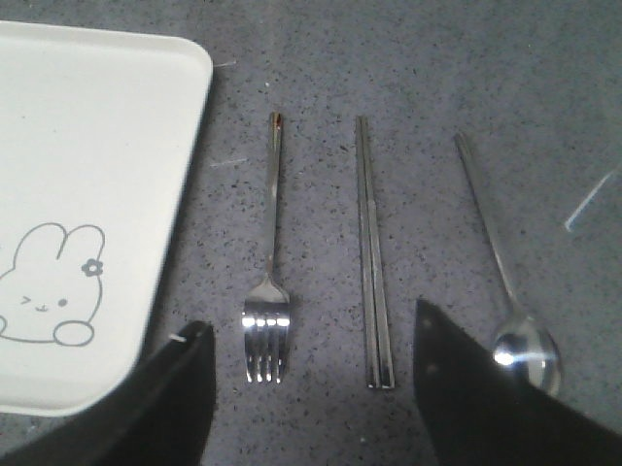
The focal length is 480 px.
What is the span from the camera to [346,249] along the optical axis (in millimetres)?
286

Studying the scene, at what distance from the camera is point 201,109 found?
32.2 centimetres

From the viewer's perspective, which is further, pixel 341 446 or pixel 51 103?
pixel 51 103

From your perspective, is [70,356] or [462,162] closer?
[70,356]

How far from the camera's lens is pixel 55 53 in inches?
14.10

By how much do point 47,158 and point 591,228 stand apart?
0.346 metres

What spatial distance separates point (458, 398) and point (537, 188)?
0.264 metres

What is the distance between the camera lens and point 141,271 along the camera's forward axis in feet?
0.885

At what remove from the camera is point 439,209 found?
0.997ft

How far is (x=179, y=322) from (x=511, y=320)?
181mm

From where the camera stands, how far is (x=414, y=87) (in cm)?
36.2

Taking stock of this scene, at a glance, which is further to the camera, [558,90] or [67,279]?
[558,90]

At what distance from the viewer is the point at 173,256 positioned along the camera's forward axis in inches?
10.92

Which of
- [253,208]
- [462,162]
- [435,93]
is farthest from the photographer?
[435,93]

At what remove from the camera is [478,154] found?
1.081 feet

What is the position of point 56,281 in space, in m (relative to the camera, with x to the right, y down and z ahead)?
(-0.137, 0.032, 0.264)

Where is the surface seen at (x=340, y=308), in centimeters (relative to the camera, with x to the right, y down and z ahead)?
(1.8, 4.8, 26.6)

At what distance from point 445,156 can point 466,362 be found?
257 millimetres

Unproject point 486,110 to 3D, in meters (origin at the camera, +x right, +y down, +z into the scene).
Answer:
(0.131, -0.082, 0.352)

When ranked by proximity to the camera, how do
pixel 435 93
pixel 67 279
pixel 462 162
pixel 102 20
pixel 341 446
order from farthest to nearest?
pixel 102 20 > pixel 435 93 > pixel 462 162 > pixel 67 279 > pixel 341 446

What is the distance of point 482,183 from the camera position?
314 mm

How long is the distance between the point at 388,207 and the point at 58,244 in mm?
197

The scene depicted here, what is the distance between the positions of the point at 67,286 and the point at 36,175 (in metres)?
0.084
